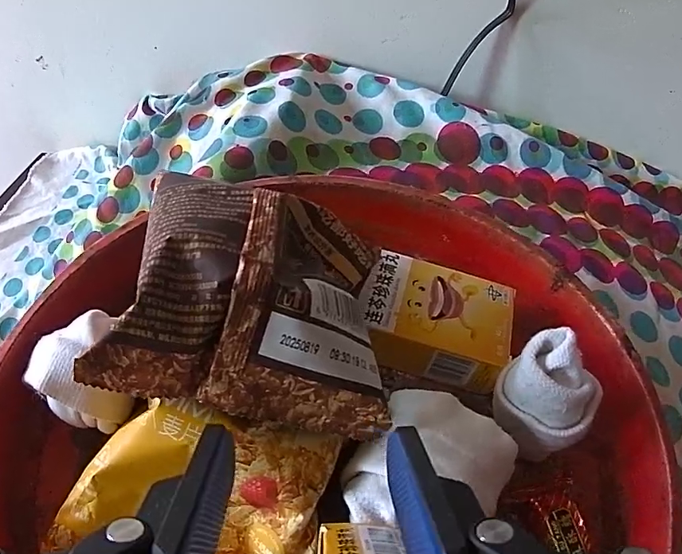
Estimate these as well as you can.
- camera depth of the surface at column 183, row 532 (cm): 7.3
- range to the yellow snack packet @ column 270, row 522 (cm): 16.3
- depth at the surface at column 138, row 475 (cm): 16.3
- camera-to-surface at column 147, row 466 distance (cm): 16.2
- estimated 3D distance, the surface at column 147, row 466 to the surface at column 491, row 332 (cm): 16.7
